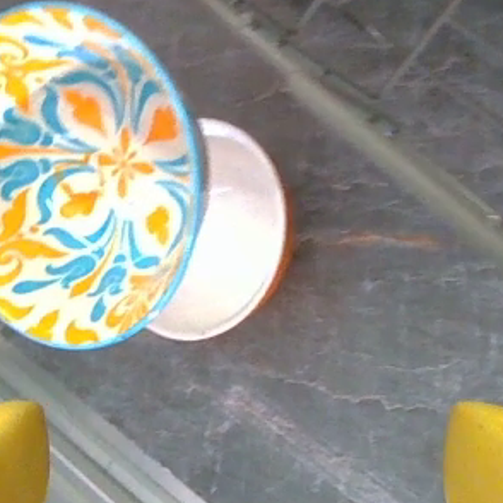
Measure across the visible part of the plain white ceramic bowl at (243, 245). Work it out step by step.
Actual size ≈ 10.2 cm
Edge pixels: (207, 337), (255, 143)
Size in the image = √((255 − 207)² + (337 − 143)²) = 200 px
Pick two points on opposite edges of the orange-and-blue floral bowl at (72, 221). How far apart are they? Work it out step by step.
Actual size ≈ 11.9 cm
Edge pixels: (68, 3), (74, 347)
Size in the image = √((74 − 68)² + (347 − 3)²) = 344 px
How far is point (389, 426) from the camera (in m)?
0.341
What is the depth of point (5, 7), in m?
0.559
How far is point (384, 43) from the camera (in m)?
0.375
